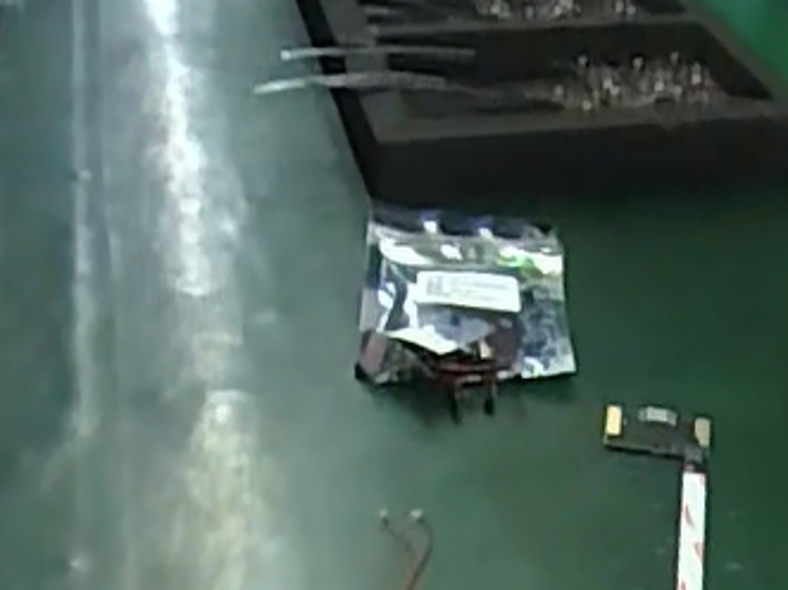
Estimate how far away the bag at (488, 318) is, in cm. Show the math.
Endpoints: (360, 294), (566, 294)
Actual size ~ 8.2 cm
Apparent size = 566 - 360 = 206 px
Focal length ~ 1360 px
Depth = focal length * actual size / apparent size = 1360 * 8.2 / 206 = 54.1 cm
